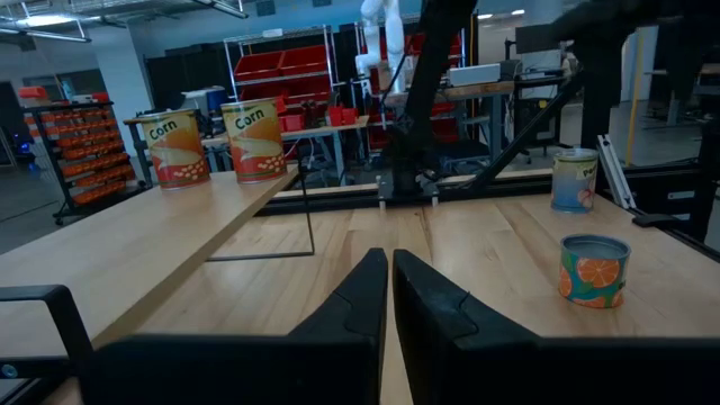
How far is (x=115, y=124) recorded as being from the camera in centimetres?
365.9

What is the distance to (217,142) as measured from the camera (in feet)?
10.003

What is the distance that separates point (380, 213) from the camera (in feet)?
2.417

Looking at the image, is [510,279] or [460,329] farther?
[510,279]

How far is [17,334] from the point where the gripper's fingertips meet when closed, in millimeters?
210

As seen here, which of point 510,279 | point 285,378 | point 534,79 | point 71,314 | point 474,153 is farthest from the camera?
point 534,79

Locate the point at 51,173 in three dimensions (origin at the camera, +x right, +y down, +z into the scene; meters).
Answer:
(-2.812, -0.294, 3.252)

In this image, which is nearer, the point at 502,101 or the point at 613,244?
the point at 613,244

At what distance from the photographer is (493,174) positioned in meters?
0.752

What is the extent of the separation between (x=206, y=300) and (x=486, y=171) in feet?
1.882

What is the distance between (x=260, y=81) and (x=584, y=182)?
382.4cm

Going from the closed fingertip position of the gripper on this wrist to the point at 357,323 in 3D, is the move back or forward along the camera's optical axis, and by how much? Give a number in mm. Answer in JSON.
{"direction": "back", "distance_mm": 47}

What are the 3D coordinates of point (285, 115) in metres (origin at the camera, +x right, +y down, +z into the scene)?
(-0.676, -0.794, 3.174)

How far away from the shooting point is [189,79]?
4.512 meters

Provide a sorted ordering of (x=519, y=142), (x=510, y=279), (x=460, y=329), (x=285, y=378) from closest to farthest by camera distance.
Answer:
1. (x=285, y=378)
2. (x=460, y=329)
3. (x=510, y=279)
4. (x=519, y=142)

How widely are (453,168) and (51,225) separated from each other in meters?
3.648

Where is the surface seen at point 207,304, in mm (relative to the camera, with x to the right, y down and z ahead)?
(-204, 129, 476)

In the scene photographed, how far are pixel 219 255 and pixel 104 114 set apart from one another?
3.883 meters

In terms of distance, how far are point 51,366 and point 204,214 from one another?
0.655ft

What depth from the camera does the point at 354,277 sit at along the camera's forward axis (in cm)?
8.3

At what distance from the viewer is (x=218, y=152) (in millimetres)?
3475

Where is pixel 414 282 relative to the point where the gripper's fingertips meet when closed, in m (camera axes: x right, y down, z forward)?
(0.002, -0.002, -0.027)

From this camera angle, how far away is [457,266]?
1.647 ft

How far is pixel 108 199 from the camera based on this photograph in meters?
3.571

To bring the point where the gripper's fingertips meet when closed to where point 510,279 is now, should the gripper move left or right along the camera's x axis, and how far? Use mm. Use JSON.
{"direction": "right", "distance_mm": 174}

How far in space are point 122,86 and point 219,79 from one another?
1.400 metres
